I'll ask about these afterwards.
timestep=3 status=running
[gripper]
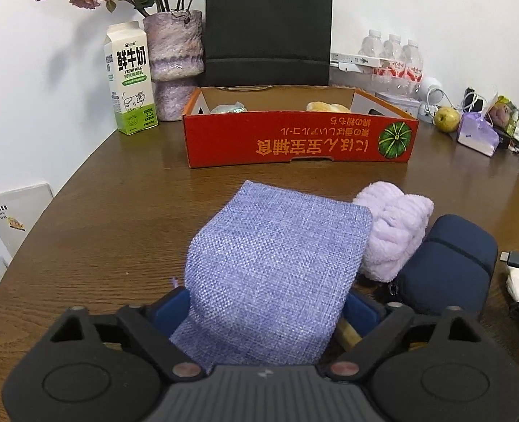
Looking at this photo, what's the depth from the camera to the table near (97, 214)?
about 10.2 inches
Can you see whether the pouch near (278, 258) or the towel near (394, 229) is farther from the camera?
the towel
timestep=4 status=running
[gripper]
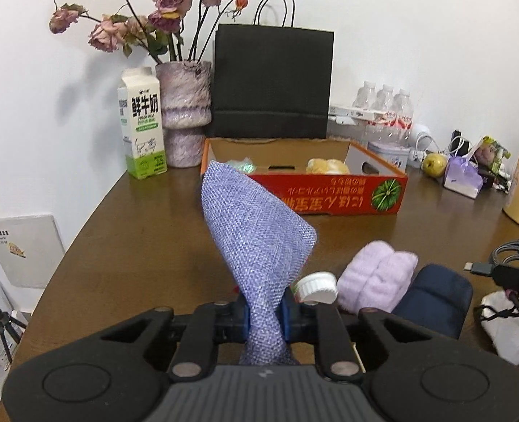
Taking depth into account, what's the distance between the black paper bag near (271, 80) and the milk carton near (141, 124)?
about 11.1 inches
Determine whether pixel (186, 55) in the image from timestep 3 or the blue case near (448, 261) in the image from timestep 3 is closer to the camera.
the blue case near (448, 261) in the image from timestep 3
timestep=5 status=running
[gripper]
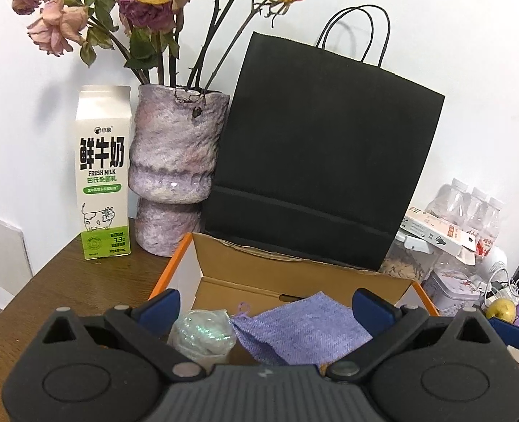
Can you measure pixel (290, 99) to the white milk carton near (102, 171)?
about 9.5 inches
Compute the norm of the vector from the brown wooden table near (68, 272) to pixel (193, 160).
about 9.0 inches
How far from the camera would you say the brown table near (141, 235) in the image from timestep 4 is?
about 13.5 inches
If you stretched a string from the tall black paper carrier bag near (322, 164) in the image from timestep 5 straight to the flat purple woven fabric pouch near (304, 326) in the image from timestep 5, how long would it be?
about 7.3 inches
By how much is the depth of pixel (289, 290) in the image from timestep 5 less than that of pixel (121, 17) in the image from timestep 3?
4.2 inches
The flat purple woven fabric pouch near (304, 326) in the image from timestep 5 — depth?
about 9.0 inches
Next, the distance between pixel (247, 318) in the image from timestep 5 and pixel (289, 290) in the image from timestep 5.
about 5.0 inches
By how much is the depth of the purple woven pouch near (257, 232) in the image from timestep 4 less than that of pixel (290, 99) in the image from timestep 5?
6.0 inches
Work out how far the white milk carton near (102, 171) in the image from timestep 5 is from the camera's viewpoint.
about 11.4 inches
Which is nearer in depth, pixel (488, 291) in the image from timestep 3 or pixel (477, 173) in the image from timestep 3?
pixel (488, 291) in the image from timestep 3
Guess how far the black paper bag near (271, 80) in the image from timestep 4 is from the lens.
about 20.7 inches
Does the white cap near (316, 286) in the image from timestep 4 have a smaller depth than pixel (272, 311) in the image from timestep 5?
yes
